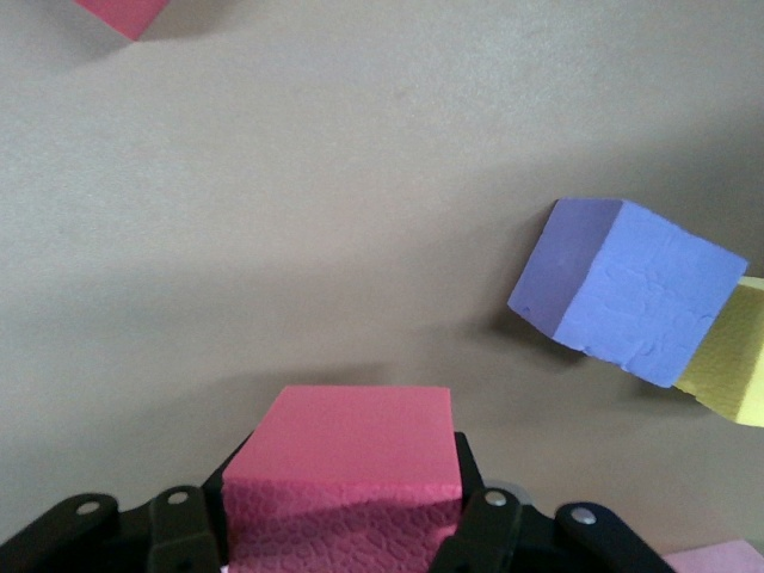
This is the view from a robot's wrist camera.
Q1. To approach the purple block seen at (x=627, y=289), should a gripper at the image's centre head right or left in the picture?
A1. right

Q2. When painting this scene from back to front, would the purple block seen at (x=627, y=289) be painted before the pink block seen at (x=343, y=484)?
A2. yes

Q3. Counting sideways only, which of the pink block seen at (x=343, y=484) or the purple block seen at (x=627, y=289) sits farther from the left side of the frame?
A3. the purple block

